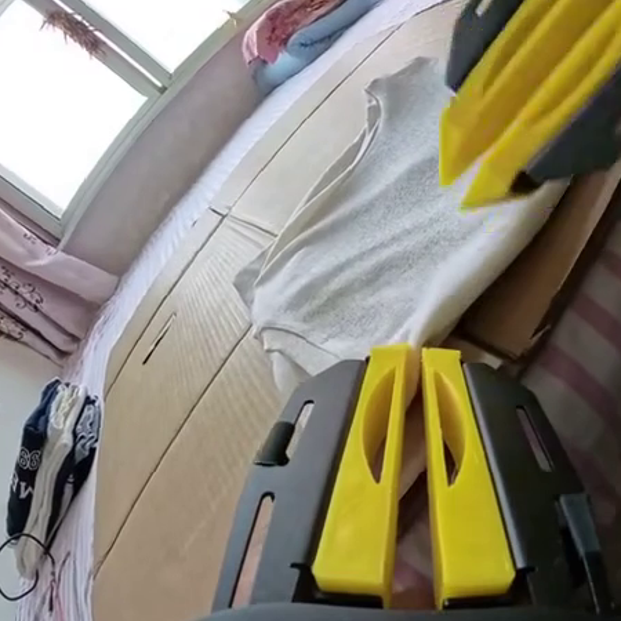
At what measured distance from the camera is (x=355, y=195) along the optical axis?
40.4cm

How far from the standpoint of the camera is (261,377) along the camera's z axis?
39.1 centimetres

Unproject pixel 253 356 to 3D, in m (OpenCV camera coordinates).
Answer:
(-0.064, 0.049, 0.427)

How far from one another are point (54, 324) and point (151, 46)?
197.4 centimetres

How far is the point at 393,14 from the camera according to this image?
1327 mm

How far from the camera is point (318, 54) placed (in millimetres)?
1904

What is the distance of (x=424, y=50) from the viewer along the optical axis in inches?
25.48

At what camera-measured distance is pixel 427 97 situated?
1.389 ft

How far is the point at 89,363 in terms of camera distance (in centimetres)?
165.2

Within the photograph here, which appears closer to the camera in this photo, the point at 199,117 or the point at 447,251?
the point at 447,251

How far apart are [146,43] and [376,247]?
9.987 ft

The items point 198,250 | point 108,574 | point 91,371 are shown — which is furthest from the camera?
point 91,371

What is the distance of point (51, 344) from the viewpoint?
223.2 centimetres

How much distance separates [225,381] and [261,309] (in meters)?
0.108

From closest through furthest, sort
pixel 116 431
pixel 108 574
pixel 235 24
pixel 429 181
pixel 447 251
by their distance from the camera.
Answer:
1. pixel 447 251
2. pixel 429 181
3. pixel 108 574
4. pixel 116 431
5. pixel 235 24

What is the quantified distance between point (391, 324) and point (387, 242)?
0.090 meters

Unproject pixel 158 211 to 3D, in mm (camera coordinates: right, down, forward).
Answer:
(-1016, -647, 2485)

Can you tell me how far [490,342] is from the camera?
0.228 m

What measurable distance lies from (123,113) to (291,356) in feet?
9.612

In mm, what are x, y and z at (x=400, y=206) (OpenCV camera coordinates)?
(78, -95, 339)

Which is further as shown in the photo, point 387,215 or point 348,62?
point 348,62

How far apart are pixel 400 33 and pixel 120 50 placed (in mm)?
2415

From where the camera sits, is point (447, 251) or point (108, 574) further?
point (108, 574)
